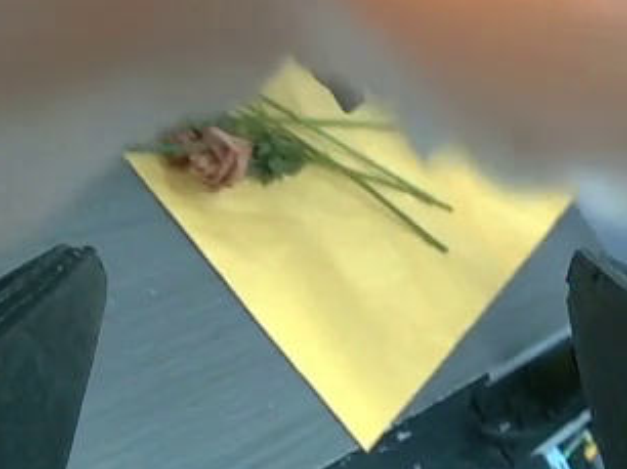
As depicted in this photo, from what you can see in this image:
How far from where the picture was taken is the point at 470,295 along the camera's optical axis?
0.80m

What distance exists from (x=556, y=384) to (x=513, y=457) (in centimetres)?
8.4

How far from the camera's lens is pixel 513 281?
854 mm

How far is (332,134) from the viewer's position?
31.97 inches

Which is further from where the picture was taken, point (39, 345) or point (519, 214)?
point (519, 214)

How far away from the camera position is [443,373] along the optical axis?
0.73m

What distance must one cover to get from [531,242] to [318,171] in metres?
0.28

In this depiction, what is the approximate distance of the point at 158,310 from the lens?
24.17 inches

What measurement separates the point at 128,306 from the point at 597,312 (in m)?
0.51

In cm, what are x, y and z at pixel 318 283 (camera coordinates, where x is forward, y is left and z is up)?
(70.7, -0.5, -4.2)

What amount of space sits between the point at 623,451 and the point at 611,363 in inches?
0.51

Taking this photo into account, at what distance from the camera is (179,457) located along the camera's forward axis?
0.57 meters

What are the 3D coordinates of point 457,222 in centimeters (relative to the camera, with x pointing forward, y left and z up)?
(85.1, -15.4, 1.4)

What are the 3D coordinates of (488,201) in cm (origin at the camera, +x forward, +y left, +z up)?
(89.9, -19.8, 3.7)

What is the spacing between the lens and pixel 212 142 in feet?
2.14

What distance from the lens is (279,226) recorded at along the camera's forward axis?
0.71 m

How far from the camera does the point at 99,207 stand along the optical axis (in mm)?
629

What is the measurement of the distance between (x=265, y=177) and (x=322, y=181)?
68mm

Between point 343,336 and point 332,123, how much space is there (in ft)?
0.77
